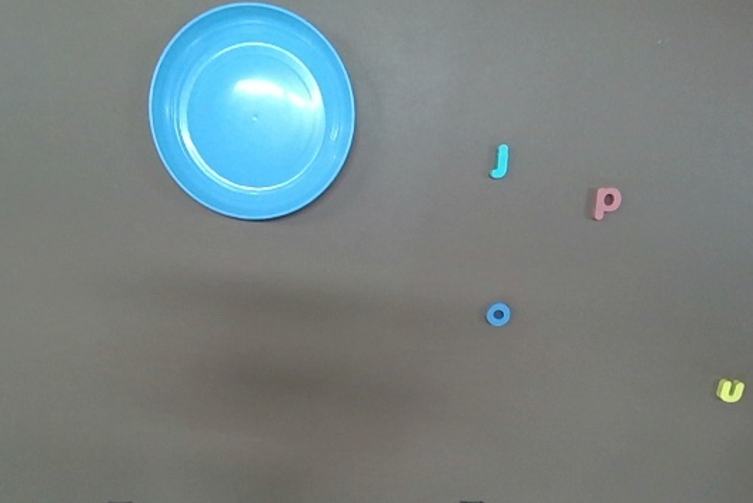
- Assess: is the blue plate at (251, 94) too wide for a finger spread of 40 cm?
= No.
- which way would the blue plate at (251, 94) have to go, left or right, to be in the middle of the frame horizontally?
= right
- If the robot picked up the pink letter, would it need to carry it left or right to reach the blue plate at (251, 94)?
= left
